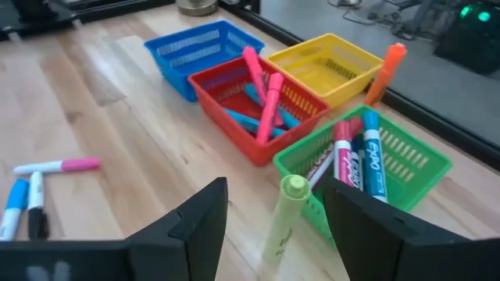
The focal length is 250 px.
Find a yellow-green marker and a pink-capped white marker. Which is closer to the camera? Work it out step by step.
Yellow-green marker: pixel (294, 186), depth ≈ 15.0 cm
Pink-capped white marker: pixel (70, 165), depth ≈ 28.3 cm
Compare the depths: 15.0 < 28.3
Answer: yellow-green marker
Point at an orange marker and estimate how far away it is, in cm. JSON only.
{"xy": [396, 51], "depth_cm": 27.9}
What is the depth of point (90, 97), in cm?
37.6
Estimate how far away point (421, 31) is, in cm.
259.1
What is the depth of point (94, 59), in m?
0.443
